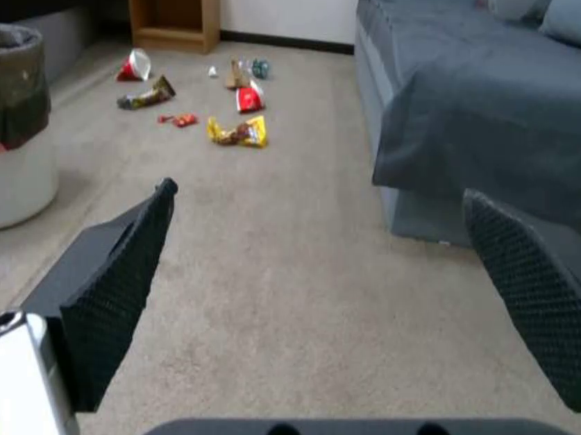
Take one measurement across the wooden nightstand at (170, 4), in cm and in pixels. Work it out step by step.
Actual size ≈ 44.8 cm
Opposite edges: (129, 4), (219, 4)
Apparent size = 219 − 129 = 90 px
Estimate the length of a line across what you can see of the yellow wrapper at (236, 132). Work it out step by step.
Actual size ≈ 17.8 cm
Opposite edges: (207, 133), (266, 131)
Apparent size = √((266 − 207)² + (133 − 131)²) = 59 px
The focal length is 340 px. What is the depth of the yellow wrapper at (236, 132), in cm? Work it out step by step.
Depth = focal length × actual size / apparent size = 340 × 17.8 / 59 = 102.6 cm
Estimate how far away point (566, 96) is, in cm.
57.8
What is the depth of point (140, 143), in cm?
99.1
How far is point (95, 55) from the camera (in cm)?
160.3
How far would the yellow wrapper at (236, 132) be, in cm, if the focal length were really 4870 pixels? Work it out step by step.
Depth = focal length × actual size / apparent size = 4870 × 17.8 / 59 = 1469.3 cm
